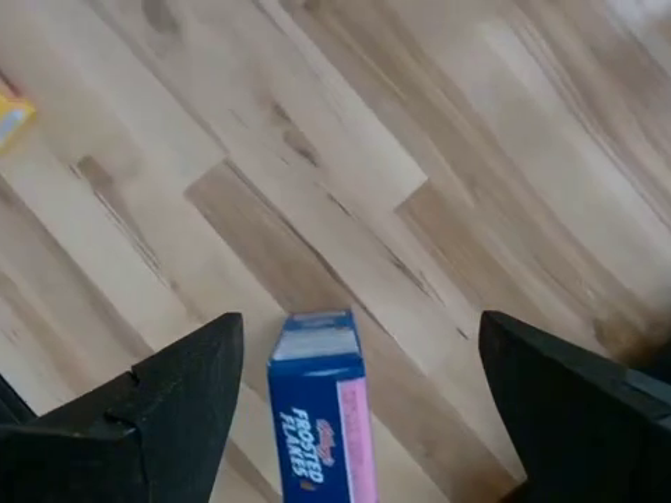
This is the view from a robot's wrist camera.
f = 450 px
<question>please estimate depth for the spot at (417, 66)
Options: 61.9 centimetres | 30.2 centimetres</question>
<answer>30.2 centimetres</answer>
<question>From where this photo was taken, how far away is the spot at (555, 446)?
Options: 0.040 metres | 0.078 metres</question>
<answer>0.078 metres</answer>
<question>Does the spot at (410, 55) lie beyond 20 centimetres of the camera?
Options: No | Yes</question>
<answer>Yes</answer>
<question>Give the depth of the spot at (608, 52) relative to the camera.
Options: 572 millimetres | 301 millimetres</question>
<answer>301 millimetres</answer>
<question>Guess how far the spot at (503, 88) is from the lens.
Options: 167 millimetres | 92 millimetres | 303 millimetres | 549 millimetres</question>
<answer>303 millimetres</answer>
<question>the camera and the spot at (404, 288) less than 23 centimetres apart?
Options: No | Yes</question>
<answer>No</answer>
